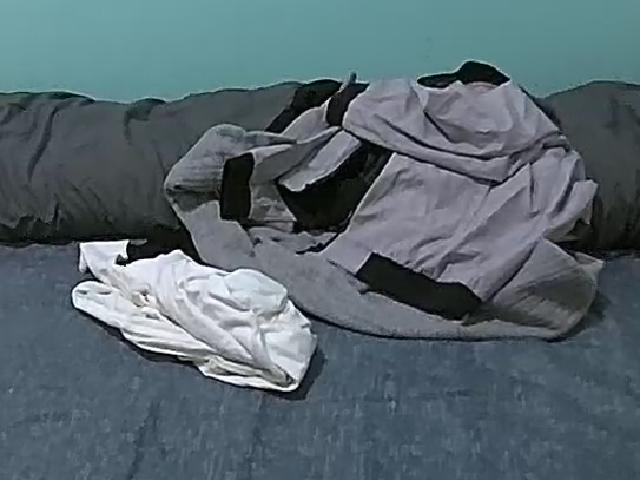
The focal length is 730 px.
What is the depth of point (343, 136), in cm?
98.1
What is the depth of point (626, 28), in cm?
113.0
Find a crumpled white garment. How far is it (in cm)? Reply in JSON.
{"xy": [205, 311], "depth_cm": 79.5}
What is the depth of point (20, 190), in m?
1.088
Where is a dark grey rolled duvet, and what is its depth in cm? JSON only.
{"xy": [11, 170], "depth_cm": 109.9}
